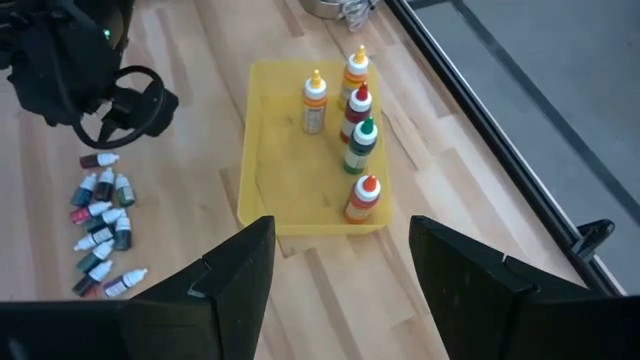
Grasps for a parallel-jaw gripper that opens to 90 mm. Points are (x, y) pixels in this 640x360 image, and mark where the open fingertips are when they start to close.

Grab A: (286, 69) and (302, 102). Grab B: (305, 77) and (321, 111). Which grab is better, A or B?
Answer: B

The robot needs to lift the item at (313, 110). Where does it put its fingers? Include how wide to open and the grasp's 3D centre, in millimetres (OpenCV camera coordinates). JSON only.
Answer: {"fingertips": [[295, 93], [334, 95]], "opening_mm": 51, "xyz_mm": [-4, -110, 433]}

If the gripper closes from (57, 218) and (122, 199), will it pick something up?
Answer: No

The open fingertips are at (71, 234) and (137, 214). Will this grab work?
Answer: Yes

